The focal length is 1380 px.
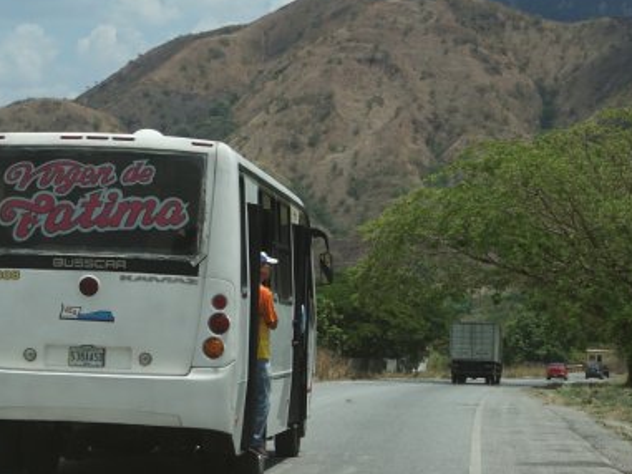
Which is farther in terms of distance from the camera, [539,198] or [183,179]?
[539,198]

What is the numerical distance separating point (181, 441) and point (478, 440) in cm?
821

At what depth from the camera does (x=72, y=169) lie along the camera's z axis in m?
11.8

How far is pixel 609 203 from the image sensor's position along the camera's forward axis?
46.0m

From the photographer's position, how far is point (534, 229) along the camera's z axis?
165 feet

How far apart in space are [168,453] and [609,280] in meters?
37.9

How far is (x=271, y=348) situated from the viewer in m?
13.4

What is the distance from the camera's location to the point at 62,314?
1158 cm

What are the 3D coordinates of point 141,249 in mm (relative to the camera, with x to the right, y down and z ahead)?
(-1472, 105, 11666)

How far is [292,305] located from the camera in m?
15.1

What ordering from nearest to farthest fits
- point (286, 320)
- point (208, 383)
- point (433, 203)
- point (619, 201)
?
point (208, 383) → point (286, 320) → point (619, 201) → point (433, 203)

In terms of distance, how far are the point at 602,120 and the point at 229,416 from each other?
138ft

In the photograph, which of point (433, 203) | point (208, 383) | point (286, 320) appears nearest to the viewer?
point (208, 383)

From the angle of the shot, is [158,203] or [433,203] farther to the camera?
[433,203]

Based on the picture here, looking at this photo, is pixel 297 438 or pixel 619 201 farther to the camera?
pixel 619 201

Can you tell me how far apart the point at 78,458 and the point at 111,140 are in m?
4.22

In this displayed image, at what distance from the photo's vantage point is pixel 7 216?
11.7m

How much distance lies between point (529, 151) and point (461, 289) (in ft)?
27.1

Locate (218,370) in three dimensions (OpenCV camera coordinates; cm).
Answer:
(-81, 111, 1147)

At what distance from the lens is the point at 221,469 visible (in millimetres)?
12889

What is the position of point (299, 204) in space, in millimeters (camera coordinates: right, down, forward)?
(-191, -371, 15870)

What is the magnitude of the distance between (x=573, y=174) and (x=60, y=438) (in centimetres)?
3695

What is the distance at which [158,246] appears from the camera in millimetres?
11668
